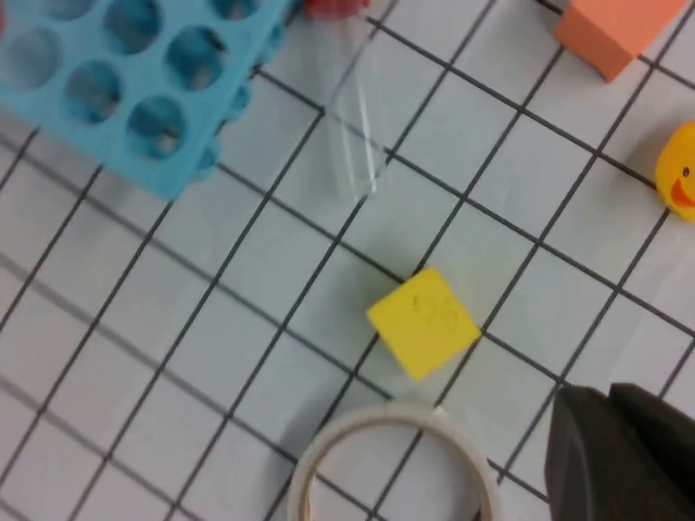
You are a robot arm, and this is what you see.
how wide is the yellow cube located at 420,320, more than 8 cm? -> no
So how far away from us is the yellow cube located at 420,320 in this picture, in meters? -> Looks like 0.283 m.
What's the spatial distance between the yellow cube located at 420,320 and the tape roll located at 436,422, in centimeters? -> About 4.8 cm.
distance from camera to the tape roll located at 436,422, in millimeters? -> Estimated at 293 mm.
